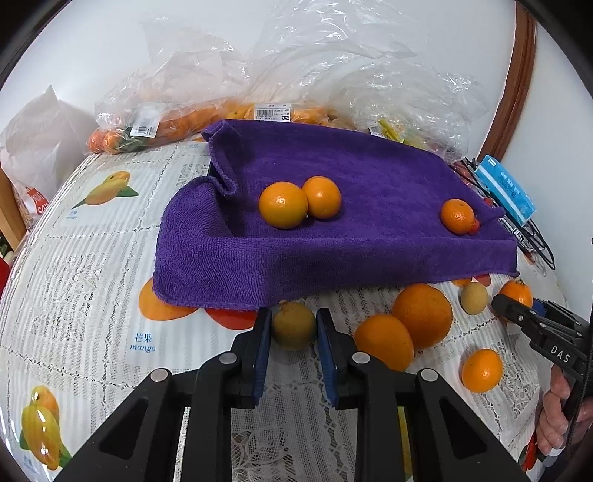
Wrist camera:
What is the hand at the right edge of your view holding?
It is holding a black device that looks like another gripper.
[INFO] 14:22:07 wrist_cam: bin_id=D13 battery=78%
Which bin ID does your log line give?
Bin ID D13
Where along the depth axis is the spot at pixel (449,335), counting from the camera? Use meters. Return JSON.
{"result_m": 0.134}
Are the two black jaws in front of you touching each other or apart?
The two jaws are apart, with a gap between their tips.
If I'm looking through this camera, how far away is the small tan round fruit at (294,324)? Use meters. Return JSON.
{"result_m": 0.105}
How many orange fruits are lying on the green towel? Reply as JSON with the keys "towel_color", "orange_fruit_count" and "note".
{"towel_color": "purple", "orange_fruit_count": 3, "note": "The towel is purple, not green."}
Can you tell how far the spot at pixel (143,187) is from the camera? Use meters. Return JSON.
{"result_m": 0.186}
